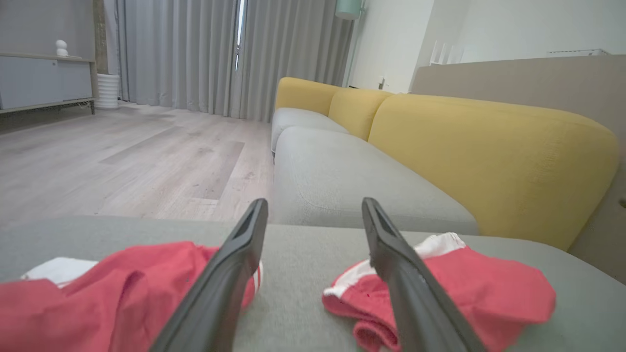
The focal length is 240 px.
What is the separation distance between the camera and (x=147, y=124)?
2.221 meters

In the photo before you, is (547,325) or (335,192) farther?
(335,192)

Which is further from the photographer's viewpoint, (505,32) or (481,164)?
(505,32)

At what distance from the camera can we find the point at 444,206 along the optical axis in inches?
27.21

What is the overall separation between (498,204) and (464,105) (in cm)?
43.8

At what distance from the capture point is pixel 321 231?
38.9 cm

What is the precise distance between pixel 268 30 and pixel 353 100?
1973 mm

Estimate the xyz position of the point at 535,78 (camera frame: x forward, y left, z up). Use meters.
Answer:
(0.917, -0.891, 0.437)

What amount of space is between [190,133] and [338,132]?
1485 millimetres

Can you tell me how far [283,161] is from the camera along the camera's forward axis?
38.61 inches

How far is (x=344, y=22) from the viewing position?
318.4cm

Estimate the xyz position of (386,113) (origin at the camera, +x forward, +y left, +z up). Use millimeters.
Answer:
(1453, -445, 451)

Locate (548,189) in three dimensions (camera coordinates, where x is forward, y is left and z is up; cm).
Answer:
(61.3, -62.7, -0.6)

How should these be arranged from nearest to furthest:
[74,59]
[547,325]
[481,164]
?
[547,325]
[481,164]
[74,59]

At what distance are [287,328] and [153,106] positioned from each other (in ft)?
12.102

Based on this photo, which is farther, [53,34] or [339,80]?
[339,80]

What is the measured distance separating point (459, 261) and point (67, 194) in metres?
1.418

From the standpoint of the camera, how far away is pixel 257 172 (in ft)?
5.284

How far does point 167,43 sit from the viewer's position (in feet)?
9.686

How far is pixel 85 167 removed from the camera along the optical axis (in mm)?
1231

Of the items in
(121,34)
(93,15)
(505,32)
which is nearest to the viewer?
(505,32)

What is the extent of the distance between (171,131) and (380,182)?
2126mm

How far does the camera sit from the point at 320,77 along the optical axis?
3390 mm
